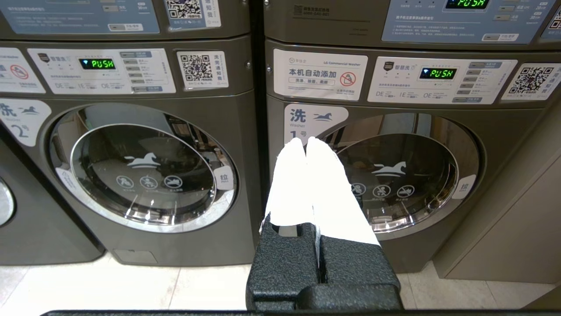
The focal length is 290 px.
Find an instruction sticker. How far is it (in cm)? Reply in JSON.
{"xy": [314, 75], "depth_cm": 61.8}
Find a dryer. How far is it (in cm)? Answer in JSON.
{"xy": [135, 136], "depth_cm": 77.3}
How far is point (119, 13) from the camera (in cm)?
53.9
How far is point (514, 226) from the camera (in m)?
1.010
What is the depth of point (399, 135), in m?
0.735
